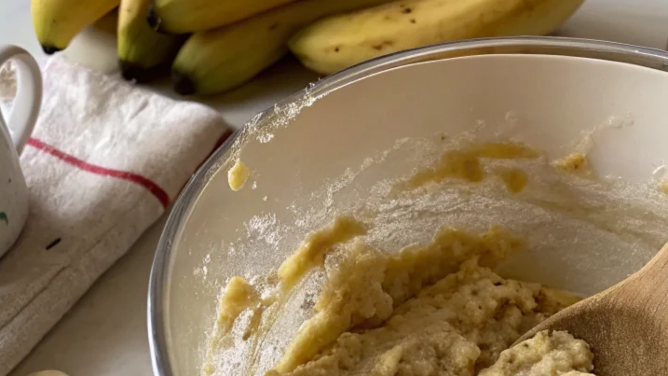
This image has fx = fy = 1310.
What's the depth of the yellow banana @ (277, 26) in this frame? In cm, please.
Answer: approx. 61.9 cm
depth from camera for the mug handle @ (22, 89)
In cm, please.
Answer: approx. 57.6 cm
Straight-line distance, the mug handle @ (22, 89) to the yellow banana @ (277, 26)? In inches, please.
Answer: approx. 4.9 in
